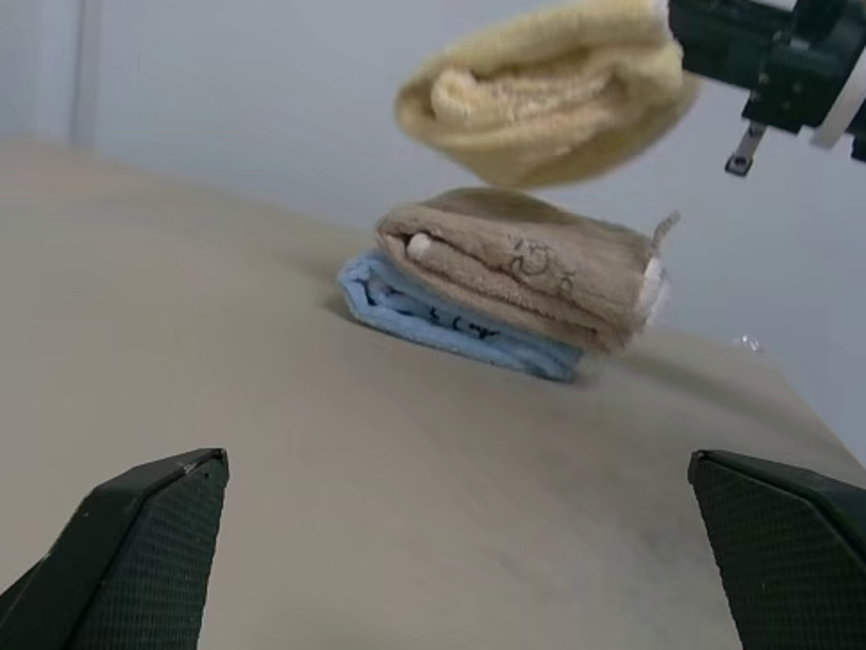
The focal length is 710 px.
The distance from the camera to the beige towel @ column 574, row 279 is 35 cm.
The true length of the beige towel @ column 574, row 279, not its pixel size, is 15 cm.
